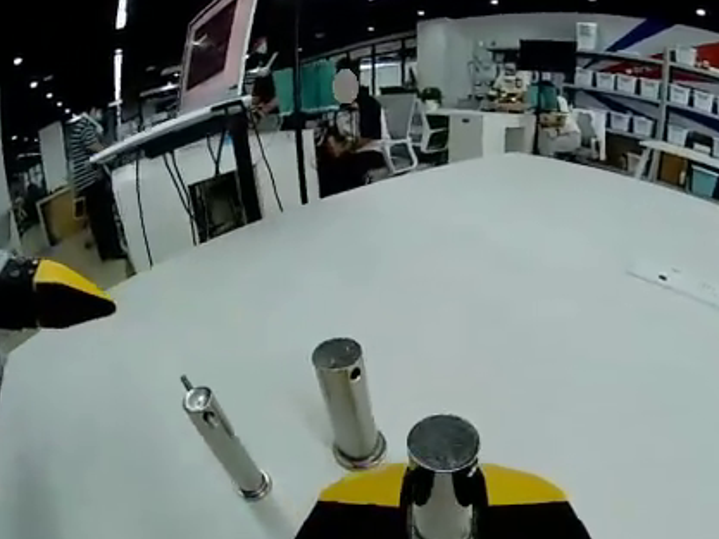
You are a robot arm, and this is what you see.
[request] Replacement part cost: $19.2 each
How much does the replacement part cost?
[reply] $19.2 each
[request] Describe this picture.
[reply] A gripper with yellow and black fingers holds a metal cylinder over a white table where two more metal pins stand, with people, desks and shelves in the background.
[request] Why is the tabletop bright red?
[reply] It isn't red; the tabletop is white.
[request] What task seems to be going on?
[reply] Picking up or handling metal pins
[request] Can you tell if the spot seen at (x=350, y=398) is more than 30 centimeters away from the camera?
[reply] no
